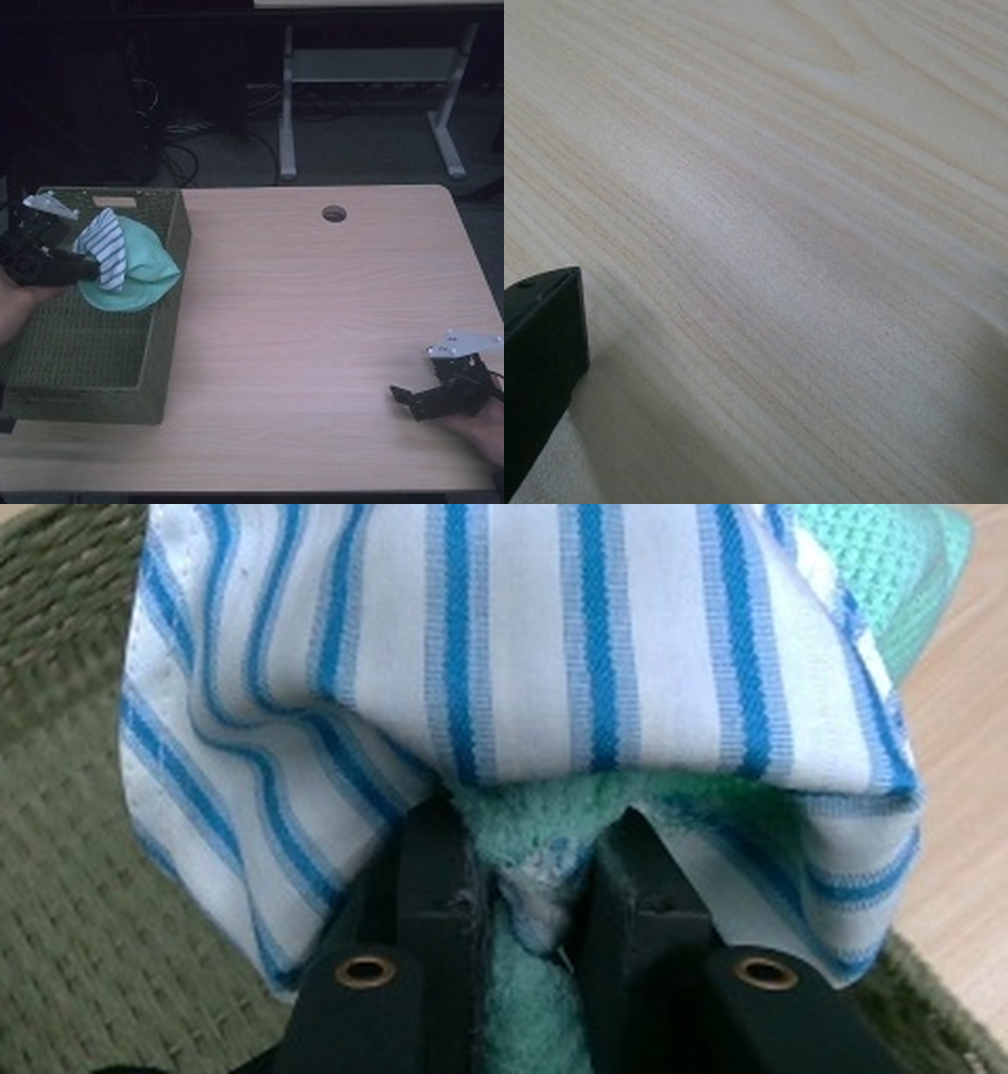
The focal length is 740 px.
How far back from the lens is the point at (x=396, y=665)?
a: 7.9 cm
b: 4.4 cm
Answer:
a: 7.9 cm
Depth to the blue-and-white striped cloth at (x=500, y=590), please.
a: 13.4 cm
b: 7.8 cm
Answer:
b: 7.8 cm
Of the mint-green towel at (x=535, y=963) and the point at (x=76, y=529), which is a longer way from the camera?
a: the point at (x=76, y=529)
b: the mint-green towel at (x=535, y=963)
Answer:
a: the point at (x=76, y=529)
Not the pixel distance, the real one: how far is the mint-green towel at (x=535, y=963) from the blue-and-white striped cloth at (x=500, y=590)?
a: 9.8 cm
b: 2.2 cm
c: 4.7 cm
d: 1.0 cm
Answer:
c: 4.7 cm
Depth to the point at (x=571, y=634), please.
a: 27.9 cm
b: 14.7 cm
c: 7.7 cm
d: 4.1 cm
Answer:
c: 7.7 cm
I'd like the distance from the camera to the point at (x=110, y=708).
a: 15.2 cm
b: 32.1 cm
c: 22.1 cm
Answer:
b: 32.1 cm
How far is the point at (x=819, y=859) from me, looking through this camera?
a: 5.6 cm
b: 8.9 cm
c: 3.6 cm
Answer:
b: 8.9 cm
